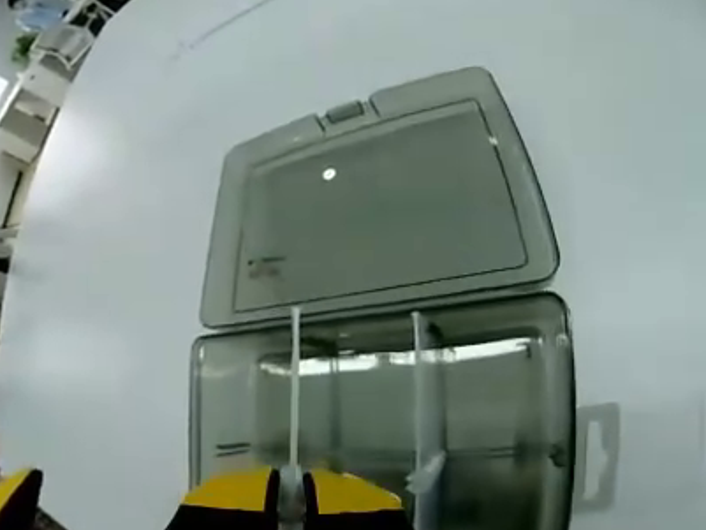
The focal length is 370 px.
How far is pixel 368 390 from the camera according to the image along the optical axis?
0.171 m

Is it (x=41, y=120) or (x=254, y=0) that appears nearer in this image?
(x=254, y=0)

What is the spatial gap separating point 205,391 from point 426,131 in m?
0.166

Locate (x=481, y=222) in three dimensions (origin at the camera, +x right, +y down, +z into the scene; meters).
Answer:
(0.053, -0.018, 0.146)

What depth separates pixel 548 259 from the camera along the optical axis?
12.1 cm

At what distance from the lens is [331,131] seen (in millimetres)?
196

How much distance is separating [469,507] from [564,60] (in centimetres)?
25.1

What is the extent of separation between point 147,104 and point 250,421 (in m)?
0.390

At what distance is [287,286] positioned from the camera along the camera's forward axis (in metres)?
0.173

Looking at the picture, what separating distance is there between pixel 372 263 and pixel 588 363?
0.354ft

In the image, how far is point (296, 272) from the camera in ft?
0.570

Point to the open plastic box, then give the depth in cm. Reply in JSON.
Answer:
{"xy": [502, 404], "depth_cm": 14.5}

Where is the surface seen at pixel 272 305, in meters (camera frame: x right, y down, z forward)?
(-0.038, 0.019, 0.170)

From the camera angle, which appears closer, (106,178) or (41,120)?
(106,178)

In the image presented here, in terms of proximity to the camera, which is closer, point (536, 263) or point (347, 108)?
point (536, 263)

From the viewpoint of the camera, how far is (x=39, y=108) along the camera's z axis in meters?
2.801

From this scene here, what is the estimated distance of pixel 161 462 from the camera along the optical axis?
0.682 feet

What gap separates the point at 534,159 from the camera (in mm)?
173
